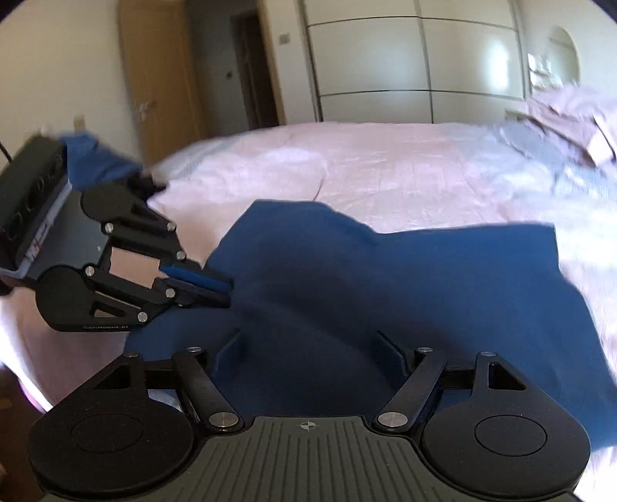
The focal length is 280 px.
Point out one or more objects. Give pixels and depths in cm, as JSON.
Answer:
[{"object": "wooden door", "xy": [162, 77], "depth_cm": 172.6}]

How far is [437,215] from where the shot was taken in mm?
317

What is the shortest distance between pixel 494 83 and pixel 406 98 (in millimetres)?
756

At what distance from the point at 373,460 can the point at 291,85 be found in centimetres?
241.7

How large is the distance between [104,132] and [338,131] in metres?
1.652

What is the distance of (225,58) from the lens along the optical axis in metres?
2.629

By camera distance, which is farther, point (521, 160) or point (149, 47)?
point (149, 47)

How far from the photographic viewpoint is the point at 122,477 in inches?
1.31

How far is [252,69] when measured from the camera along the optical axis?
2.799m

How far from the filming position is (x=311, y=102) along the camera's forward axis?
2.009m

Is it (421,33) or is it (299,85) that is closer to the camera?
(421,33)

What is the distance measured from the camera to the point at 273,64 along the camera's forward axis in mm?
1882

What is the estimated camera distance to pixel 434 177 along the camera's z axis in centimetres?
46.6

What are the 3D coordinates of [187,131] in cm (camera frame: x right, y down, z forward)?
(-102.3, -117.3, 213.5)

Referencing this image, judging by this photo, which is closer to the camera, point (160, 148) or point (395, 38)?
point (395, 38)

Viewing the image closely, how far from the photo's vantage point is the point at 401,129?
3.216 ft

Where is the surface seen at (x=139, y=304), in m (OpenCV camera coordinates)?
(-0.091, 0.020, 0.137)

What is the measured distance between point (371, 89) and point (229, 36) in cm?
200.7
